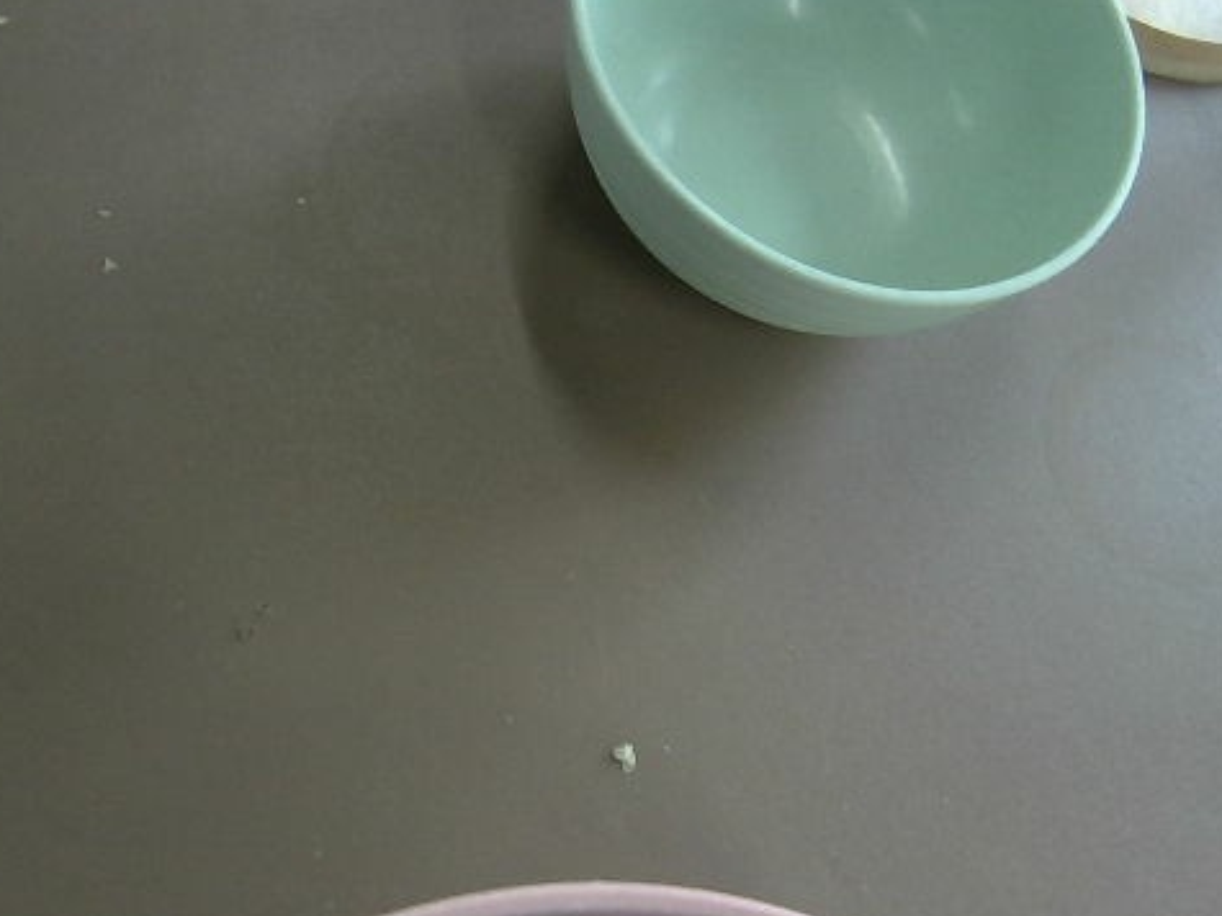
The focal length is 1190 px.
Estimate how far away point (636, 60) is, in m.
0.284
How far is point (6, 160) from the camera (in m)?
0.268
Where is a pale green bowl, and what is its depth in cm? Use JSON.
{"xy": [860, 117], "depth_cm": 30.6}
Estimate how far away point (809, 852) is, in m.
0.259
